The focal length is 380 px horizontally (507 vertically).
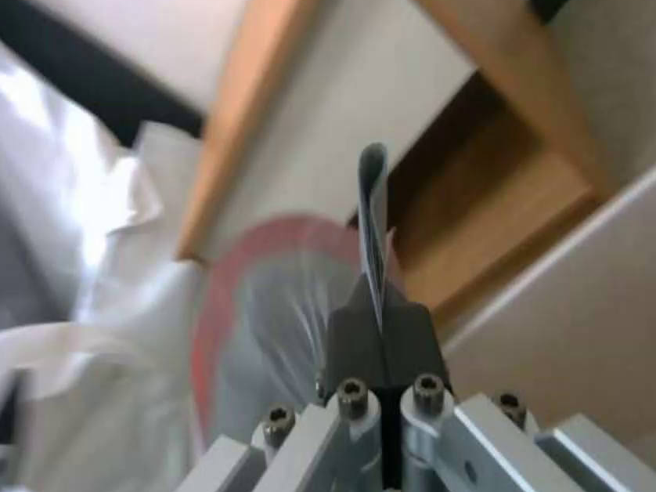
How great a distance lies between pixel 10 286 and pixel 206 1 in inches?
17.38

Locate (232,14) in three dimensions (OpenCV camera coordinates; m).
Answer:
(-0.161, -0.296, 0.661)

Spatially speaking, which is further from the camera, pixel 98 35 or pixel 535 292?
pixel 98 35

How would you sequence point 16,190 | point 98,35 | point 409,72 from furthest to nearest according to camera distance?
1. point 98,35
2. point 16,190
3. point 409,72

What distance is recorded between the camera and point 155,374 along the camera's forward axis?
0.437m

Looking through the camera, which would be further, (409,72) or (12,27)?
(12,27)

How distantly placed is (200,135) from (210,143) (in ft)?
0.883

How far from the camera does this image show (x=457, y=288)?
581 millimetres

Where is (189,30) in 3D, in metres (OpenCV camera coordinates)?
(-0.241, -0.282, 0.681)

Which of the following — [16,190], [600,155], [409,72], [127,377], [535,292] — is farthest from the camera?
[16,190]

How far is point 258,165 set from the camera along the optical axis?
0.418 metres

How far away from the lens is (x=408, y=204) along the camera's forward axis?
734 millimetres

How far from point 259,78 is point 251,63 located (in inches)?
3.05

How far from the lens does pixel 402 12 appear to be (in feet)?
1.045

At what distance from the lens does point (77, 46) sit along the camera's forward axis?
67.4 cm

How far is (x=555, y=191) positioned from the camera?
1.563 ft

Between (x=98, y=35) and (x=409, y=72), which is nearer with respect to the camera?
(x=409, y=72)

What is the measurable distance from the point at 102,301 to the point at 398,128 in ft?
1.410

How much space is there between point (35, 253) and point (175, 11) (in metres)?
0.372

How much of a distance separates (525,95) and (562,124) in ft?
0.286

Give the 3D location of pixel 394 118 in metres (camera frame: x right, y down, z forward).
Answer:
(0.067, -0.096, 0.381)

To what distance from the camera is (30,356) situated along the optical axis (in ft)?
1.206

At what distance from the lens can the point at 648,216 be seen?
0.699 ft
